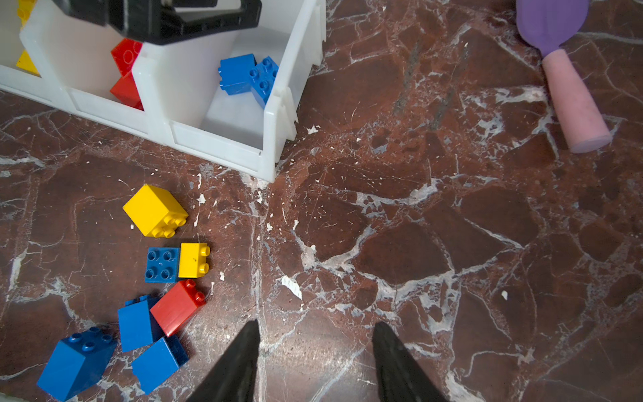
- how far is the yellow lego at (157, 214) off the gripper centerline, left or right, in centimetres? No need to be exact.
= 15 left
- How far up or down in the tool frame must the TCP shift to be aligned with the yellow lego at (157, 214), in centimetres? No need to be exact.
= 2 down
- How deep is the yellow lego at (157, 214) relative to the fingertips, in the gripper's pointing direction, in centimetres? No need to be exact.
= 13
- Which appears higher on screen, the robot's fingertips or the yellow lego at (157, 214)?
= the yellow lego at (157, 214)
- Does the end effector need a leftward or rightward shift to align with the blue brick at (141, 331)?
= left
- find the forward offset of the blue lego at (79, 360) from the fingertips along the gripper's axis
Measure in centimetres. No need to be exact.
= 6
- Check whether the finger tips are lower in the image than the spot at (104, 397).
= no
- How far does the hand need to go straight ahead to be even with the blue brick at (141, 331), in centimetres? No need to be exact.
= 8
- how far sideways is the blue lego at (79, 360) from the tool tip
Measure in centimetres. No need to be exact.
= 21 left
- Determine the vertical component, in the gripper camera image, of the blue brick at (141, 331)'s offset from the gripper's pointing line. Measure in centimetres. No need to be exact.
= 11 down
